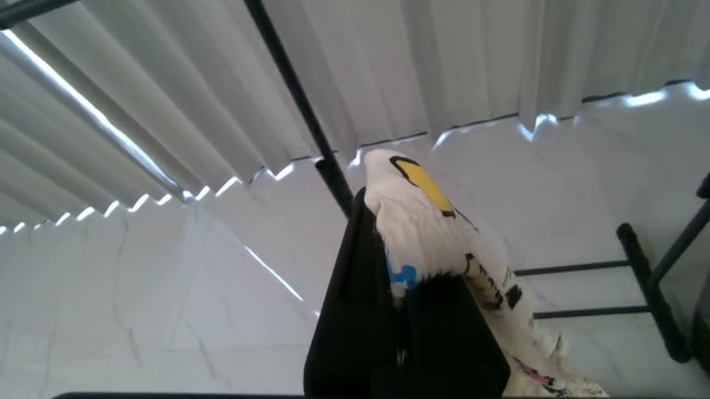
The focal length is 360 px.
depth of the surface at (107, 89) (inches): 54.0
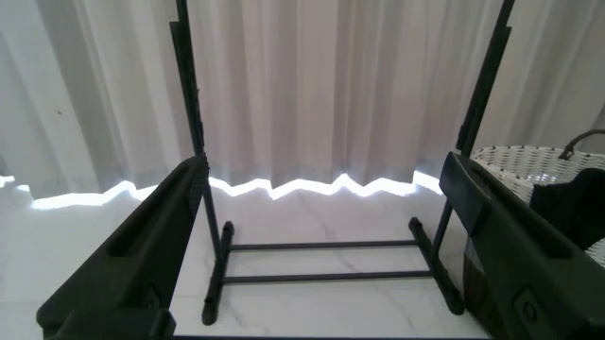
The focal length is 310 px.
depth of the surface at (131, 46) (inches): 44.0
